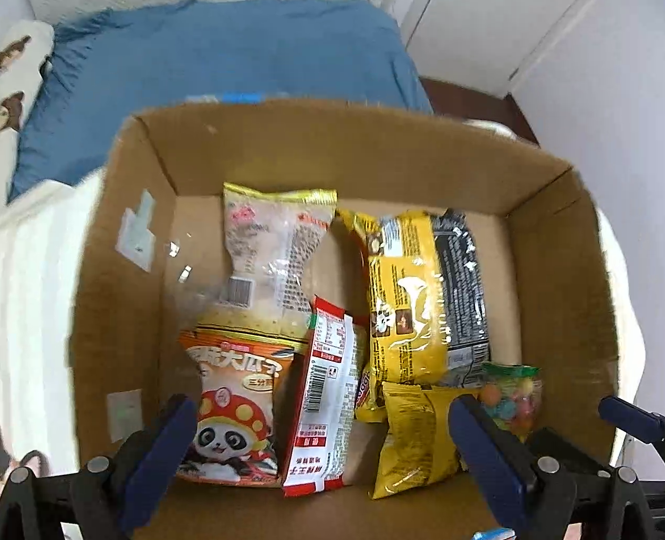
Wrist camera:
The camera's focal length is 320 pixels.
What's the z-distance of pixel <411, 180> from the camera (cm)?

~24.9 cm

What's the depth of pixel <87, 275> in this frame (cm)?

~13.5 cm

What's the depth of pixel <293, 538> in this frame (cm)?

~12.7 cm

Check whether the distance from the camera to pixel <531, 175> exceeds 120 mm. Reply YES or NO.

YES

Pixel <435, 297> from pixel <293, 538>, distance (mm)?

~182 mm

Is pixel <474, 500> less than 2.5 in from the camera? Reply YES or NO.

NO

